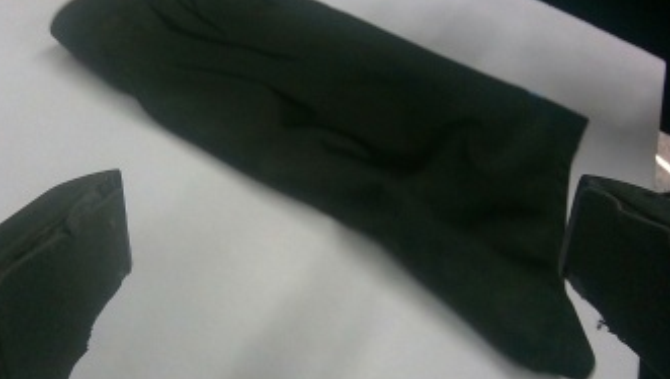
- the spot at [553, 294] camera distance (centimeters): 24
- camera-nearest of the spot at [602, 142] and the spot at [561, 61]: spot at [602, 142]
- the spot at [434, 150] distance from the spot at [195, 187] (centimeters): 15
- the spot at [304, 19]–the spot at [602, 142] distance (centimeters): 25
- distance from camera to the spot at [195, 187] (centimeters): 24
